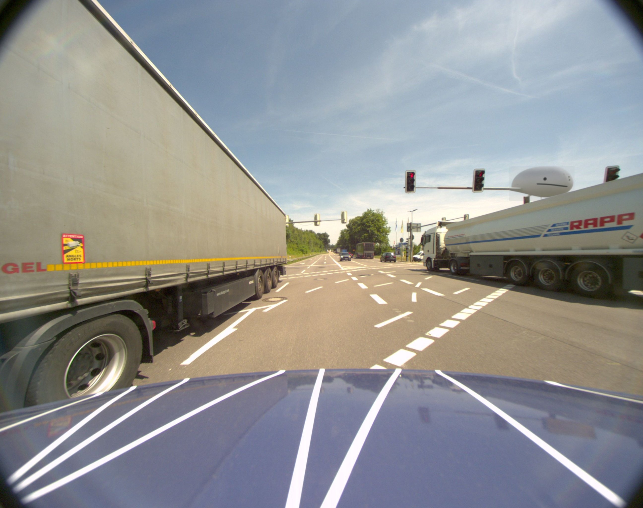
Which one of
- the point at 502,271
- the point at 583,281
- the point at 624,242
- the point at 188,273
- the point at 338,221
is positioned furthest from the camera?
the point at 338,221

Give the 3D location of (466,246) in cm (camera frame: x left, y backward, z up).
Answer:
(-854, -1339, 59)

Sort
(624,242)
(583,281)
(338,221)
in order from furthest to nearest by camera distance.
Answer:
(338,221), (583,281), (624,242)

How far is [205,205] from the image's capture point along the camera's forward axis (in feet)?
13.8

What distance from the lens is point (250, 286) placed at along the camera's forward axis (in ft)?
21.5

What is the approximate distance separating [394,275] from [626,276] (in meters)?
11.1

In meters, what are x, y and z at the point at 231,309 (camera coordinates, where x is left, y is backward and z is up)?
(2.17, -5.37, -1.26)

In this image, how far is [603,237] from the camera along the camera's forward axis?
6.39 m

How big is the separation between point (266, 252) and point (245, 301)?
265 cm

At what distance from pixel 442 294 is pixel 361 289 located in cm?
334

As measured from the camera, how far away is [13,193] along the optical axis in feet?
5.16

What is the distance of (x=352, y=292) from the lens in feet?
32.3

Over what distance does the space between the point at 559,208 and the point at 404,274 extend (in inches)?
414

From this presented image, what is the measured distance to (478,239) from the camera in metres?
12.1

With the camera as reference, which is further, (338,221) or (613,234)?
(338,221)

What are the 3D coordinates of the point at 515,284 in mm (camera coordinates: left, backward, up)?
(-8044, -9425, -1184)

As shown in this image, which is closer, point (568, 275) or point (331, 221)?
point (568, 275)

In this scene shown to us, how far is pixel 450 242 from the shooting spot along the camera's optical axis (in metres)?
16.2

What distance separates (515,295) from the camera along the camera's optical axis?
8.91 m

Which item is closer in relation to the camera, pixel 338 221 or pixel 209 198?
pixel 209 198

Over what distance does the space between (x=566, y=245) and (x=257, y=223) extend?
1027 cm

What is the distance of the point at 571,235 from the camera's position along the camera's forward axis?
723 cm

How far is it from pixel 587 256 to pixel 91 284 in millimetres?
11408
